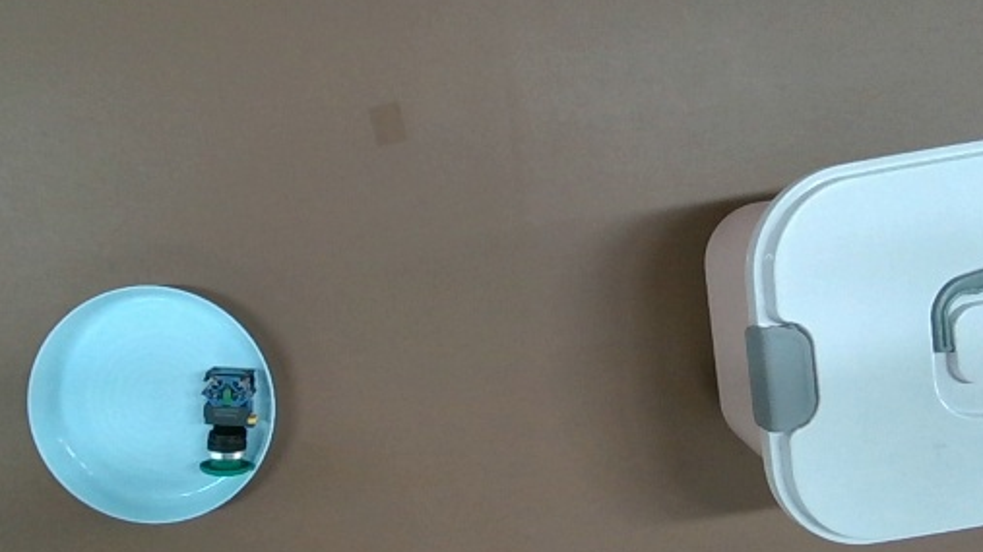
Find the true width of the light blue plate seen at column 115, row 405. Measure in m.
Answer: 0.185 meters
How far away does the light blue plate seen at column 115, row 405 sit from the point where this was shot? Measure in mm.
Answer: 581 millimeters
